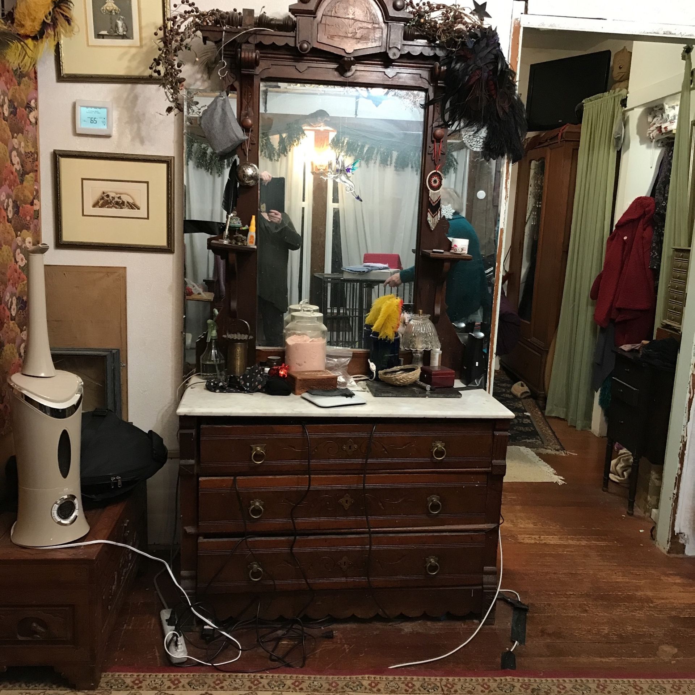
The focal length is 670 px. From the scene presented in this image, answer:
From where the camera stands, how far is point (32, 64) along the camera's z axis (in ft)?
7.32

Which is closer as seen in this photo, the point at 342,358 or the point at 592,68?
the point at 342,358

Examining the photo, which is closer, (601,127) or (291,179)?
(291,179)

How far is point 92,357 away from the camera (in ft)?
8.45

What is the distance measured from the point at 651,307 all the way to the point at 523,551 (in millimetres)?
1916

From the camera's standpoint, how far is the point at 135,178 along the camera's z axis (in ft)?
8.06

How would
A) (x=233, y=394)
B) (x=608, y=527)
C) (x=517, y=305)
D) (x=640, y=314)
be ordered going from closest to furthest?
(x=233, y=394) < (x=608, y=527) < (x=640, y=314) < (x=517, y=305)

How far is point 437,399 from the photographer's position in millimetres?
2363

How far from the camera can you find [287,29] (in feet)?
7.64

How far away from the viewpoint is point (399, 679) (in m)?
2.07

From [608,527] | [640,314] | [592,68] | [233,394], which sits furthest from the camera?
[592,68]

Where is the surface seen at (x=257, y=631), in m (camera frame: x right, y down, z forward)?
(-0.30, 0.95, 2.24)

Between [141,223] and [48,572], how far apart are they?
1246mm

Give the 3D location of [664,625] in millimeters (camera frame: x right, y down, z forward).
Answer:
(1146, 1005, 2422)

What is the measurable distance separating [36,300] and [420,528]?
4.67 ft

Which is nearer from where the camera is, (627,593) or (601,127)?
(627,593)

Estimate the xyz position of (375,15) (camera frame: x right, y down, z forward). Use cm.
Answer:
(10, -115, 233)

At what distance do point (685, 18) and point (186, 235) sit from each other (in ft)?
6.69

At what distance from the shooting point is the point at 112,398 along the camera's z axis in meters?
2.59

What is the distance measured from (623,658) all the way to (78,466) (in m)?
1.87

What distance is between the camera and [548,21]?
8.09 ft

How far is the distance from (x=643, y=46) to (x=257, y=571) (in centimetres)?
388

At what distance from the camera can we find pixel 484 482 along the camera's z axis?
2293 millimetres
